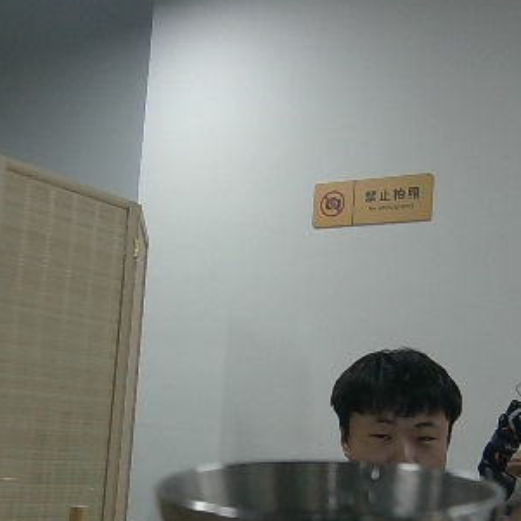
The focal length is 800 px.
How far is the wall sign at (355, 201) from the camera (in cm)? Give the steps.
Physical span: about 38.4 cm
Opposite edges: (314, 204), (431, 196)
Span in pixels = sqrt((431 - 314)^2 + (204 - 196)^2) = 117 px
Distance from the camera = focal length * physical span / span in pixels = 800 * 38.4 / 117 = 262.6 cm
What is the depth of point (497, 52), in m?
2.43
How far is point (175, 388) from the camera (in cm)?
279.7
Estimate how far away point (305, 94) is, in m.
2.73
